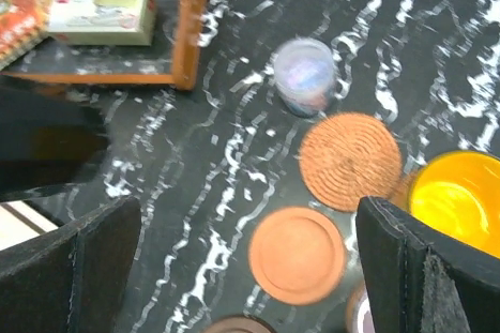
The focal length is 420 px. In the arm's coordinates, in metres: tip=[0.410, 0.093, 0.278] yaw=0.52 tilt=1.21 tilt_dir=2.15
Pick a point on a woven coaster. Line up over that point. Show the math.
Woven coaster: at (349, 156)
Going straight down, the gripper lands at: (300, 261)
Gap right in the image ≈ 0.050 m
Gap up in the image ≈ 0.098 m
Image right, in the arm's axes = (cos(yaw), sin(yaw)) = (cos(0.52), sin(0.52)) = (0.868, 0.497)
Image up, in the arm's axes = (-sin(yaw), cos(yaw)) = (-0.497, 0.868)
Move = gap right × image right + gap up × image up = 0.050 × (0.868, 0.497) + 0.098 × (-0.497, 0.868) = (-0.005, 0.110) m
New position = tip + move = (0.410, 0.093) + (-0.005, 0.110) = (0.405, 0.203) m
Length of the move = √((-0.005)² + 0.110²) = 0.110 m
Already lined up (within 0.02 m)? 0.110 ≥ 0.02, so no
